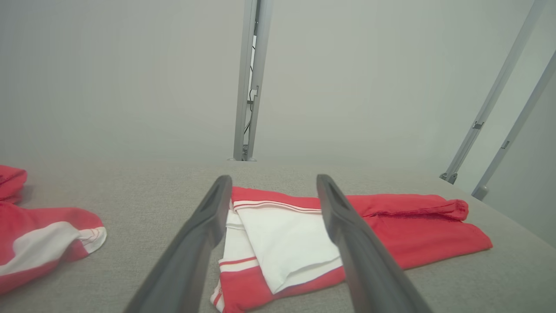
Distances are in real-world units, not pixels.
distance from the spot at pixel (395, 141) to the spot at pixel (105, 111) is roughly 102.8 cm
The camera sees the spot at pixel (395, 141) at a depth of 88.2 cm.
The 3D distance between the spot at pixel (267, 61) and the spot at pixel (222, 255) comes to 59.2 cm.
